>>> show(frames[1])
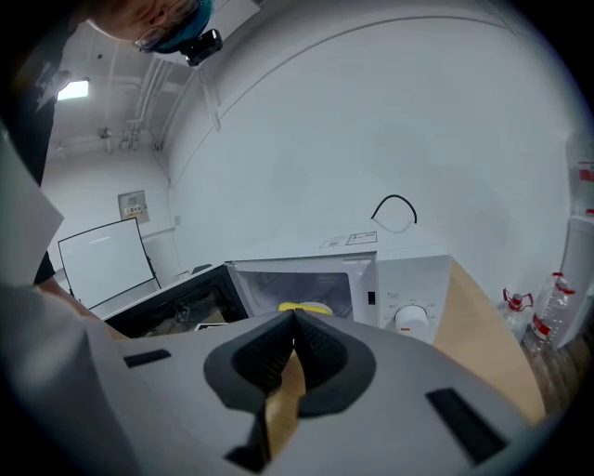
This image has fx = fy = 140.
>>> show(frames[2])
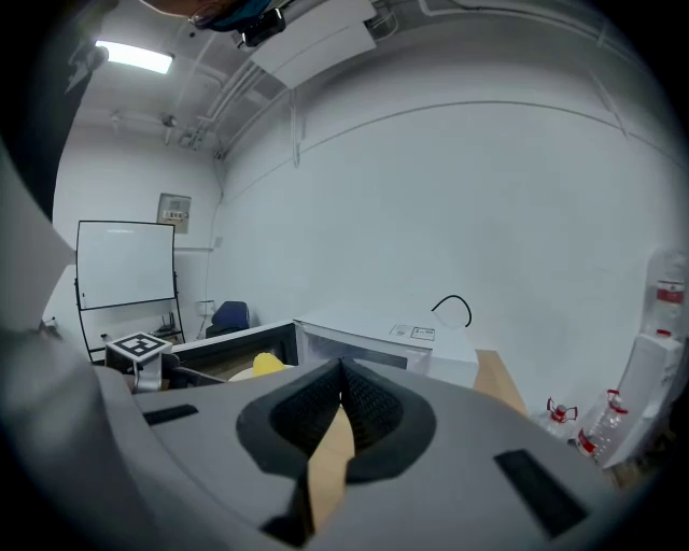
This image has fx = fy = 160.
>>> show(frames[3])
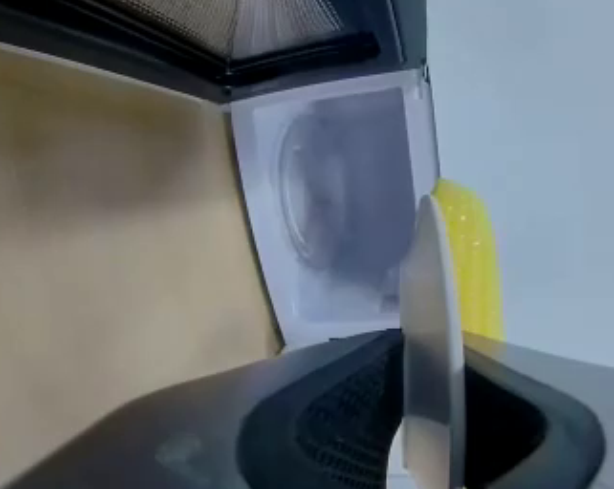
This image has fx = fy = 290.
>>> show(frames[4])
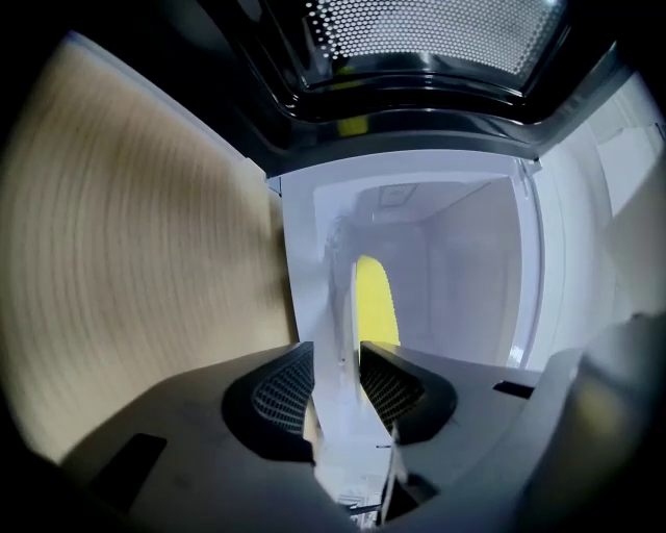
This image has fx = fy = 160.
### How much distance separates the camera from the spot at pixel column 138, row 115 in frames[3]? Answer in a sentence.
The spot at pixel column 138, row 115 in frames[3] sits 21.8 cm from the camera.

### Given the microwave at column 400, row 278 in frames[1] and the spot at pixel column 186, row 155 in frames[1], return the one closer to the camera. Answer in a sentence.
Of the two, the microwave at column 400, row 278 in frames[1] and the spot at pixel column 186, row 155 in frames[1], the one nearest the camera is the microwave at column 400, row 278 in frames[1].

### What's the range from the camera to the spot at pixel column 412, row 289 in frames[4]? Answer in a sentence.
The depth of the spot at pixel column 412, row 289 in frames[4] is 31.6 cm.

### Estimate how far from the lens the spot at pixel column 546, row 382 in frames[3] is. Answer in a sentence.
Measured from the camera, the spot at pixel column 546, row 382 in frames[3] is 5.4 cm away.

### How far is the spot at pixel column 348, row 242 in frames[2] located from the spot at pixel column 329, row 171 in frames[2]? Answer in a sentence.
The distance separating the spot at pixel column 348, row 242 in frames[2] and the spot at pixel column 329, row 171 in frames[2] is roughly 52.1 cm.

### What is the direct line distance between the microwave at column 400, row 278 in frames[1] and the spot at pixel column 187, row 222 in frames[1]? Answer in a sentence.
The actual distance between the microwave at column 400, row 278 in frames[1] and the spot at pixel column 187, row 222 in frames[1] is close to 211.2 cm.

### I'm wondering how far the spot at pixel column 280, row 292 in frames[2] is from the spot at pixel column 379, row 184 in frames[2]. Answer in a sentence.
The distance of the spot at pixel column 379, row 184 in frames[2] from the spot at pixel column 280, row 292 in frames[2] is about 102.4 cm.

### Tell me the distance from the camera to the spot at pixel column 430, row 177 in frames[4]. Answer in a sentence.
The picture puts the spot at pixel column 430, row 177 in frames[4] at a depth of 10.4 cm.

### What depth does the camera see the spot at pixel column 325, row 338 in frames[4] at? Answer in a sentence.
The scene depth at the spot at pixel column 325, row 338 in frames[4] is 13.1 cm.

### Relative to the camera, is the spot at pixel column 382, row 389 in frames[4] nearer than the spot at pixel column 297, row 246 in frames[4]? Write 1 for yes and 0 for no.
1

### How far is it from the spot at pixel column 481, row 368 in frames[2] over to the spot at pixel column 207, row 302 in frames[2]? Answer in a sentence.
A string stretched from the spot at pixel column 481, row 368 in frames[2] to the spot at pixel column 207, row 302 in frames[2] would measure 278.6 cm.

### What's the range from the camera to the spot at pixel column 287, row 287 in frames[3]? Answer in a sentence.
The range from the camera to the spot at pixel column 287, row 287 in frames[3] is 37.2 cm.

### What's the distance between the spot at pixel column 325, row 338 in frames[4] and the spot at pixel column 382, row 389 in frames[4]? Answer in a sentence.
The 3D distance between the spot at pixel column 325, row 338 in frames[4] and the spot at pixel column 382, row 389 in frames[4] comes to 6.9 cm.

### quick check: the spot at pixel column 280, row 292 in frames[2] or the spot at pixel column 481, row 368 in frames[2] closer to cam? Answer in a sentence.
Of the spot at pixel column 481, row 368 in frames[2] and the spot at pixel column 280, row 292 in frames[2], the one nearer the lens is the spot at pixel column 481, row 368 in frames[2].

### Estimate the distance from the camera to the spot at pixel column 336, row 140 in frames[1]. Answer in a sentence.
The picture puts the spot at pixel column 336, row 140 in frames[1] at a depth of 58.6 cm.

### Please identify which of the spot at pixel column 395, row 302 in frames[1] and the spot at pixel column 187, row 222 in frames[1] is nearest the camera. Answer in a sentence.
Comparing the spot at pixel column 395, row 302 in frames[1] with the spot at pixel column 187, row 222 in frames[1], the nearer to the camera is the spot at pixel column 395, row 302 in frames[1].

